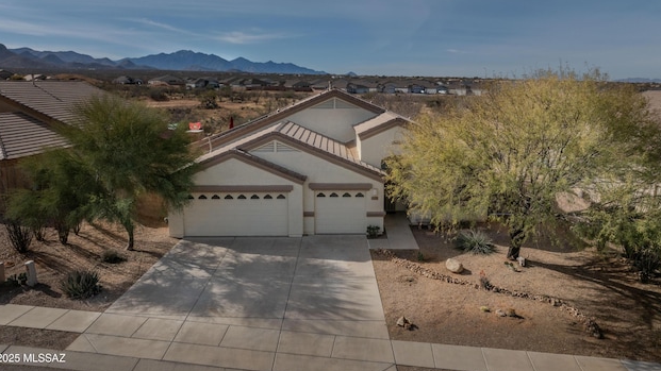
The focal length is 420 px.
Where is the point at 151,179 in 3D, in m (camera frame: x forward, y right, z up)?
(15.41, -6.53, 0.23)

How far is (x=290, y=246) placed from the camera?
17074 mm

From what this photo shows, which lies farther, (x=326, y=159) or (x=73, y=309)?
(x=326, y=159)

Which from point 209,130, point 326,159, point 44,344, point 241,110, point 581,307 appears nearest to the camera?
point 44,344

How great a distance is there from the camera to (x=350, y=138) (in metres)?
24.0

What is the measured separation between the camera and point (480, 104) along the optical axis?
50.7ft

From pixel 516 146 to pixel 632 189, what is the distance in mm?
3223

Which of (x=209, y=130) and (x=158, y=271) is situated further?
(x=209, y=130)

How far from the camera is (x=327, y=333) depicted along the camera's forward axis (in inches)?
434

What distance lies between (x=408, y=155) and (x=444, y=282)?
4.87 meters

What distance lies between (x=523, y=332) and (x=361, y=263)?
5.99 m

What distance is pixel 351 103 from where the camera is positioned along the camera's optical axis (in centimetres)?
2354

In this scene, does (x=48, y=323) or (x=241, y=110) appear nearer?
(x=48, y=323)

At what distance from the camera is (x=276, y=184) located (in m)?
17.5

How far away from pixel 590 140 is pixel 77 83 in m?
39.2

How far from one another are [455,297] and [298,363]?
17.9 feet

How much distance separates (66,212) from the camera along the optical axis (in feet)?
49.6

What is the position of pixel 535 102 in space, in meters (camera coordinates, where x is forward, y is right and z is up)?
(13.20, 6.39, 2.58)

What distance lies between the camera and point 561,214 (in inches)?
515

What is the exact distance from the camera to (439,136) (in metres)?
14.8

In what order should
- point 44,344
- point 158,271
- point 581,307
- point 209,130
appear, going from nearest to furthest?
point 44,344 → point 581,307 → point 158,271 → point 209,130

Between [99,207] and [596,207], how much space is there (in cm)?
1588

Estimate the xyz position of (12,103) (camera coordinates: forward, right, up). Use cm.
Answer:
(2397, -1811, 467)
